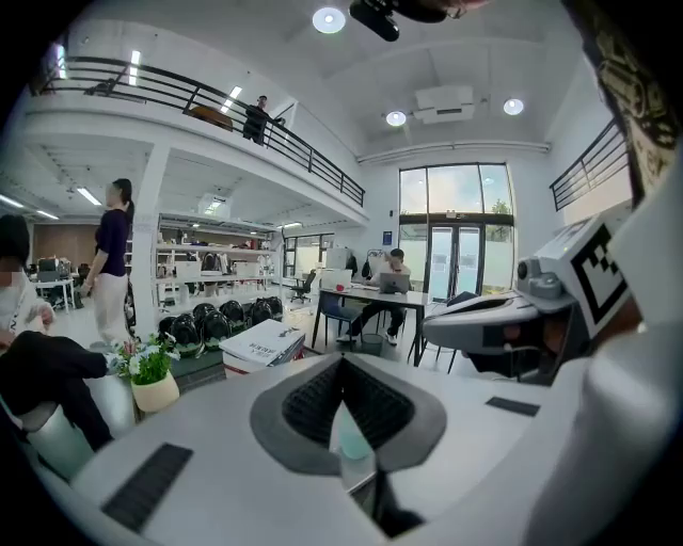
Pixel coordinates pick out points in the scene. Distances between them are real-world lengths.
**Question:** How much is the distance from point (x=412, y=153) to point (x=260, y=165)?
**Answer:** 455.3 centimeters.

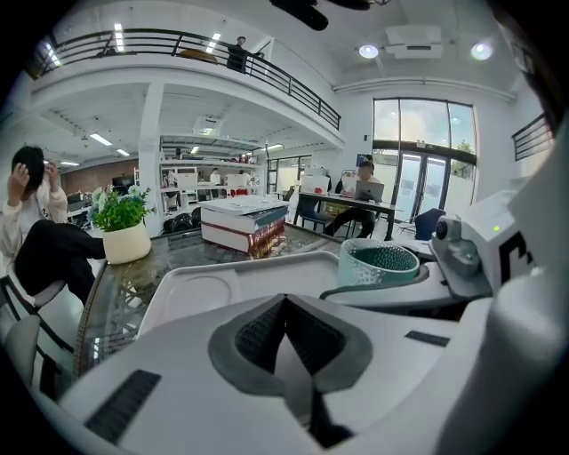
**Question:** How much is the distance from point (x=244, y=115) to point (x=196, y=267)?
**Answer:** 390.5 centimeters.

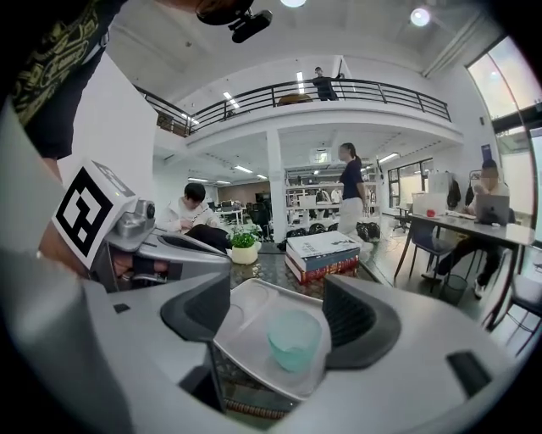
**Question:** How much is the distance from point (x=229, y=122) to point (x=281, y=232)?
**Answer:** 268.6 centimeters.

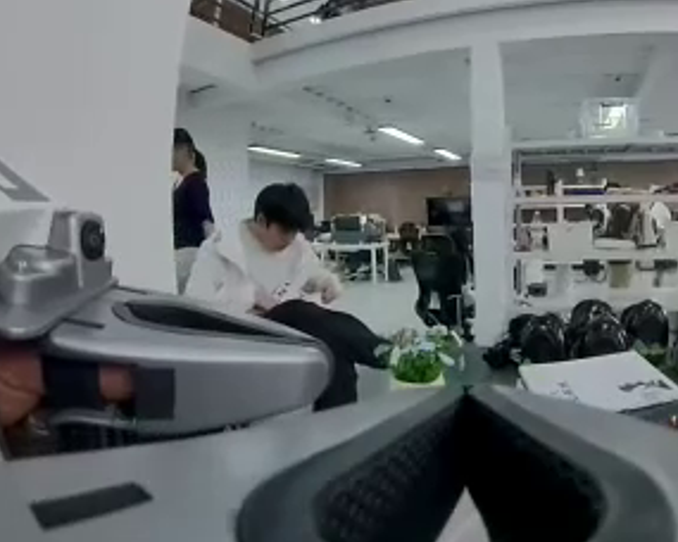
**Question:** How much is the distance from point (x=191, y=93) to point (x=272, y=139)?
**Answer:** 221.0 centimeters.

